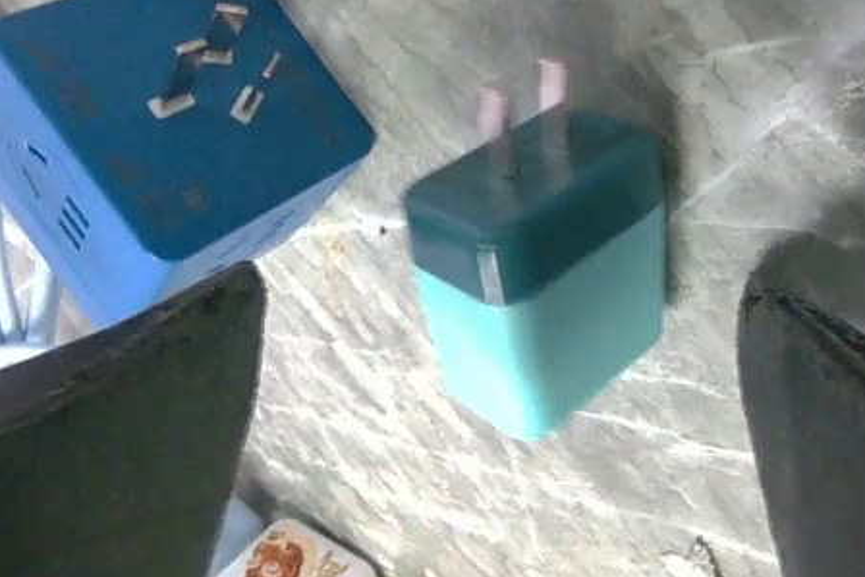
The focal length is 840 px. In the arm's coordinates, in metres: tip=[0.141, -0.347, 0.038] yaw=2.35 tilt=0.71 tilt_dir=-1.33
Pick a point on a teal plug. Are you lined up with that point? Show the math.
Teal plug: at (539, 276)
Where the gripper would land, going straight down: (502, 282)
Offset right in the picture ≈ 0.013 m
Offset up in the picture ≈ 0.012 m
Picture right, in the arm's axes = (cos(yaw), sin(yaw)) = (cos(2.35), sin(2.35)) = (-0.703, 0.711)
Picture up, in the arm's axes = (-sin(yaw), cos(yaw)) = (-0.711, -0.703)
Move = offset right × picture right + offset up × picture up = 0.013 × (-0.703, 0.711) + 0.012 × (-0.711, -0.703) = (-0.018, 0.001) m
New position = tip + move = (0.141, -0.347) + (-0.018, 0.001) = (0.123, -0.346) m
Length of the move = √((-0.018)² + 0.001²) = 0.018 m
Lined up (within 0.02 m)? 0.018 < 0.02, so yes
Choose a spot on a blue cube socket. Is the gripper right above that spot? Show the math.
Blue cube socket: at (167, 130)
Where the gripper would land, going straight down: (502, 282)
Offset right in the picture ≈ -0.074 m
Offset up in the picture ≈ 0.013 m
Picture right, in the arm's axes = (cos(yaw), sin(yaw)) = (cos(2.35), sin(2.35)) = (-0.703, 0.711)
Picture up, in the arm's axes = (-sin(yaw), cos(yaw)) = (-0.711, -0.703)
Move = offset right × picture right + offset up × picture up = -0.074 × (-0.703, 0.711) + 0.013 × (-0.711, -0.703) = (0.043, -0.062) m
New position = tip + move = (0.141, -0.347) + (0.043, -0.062) = (0.184, -0.409) m
Length of the move = √(0.043² + (-0.062)²) = 0.075 m
Lined up (within 0.02 m)? 0.075 ≥ 0.02, so no
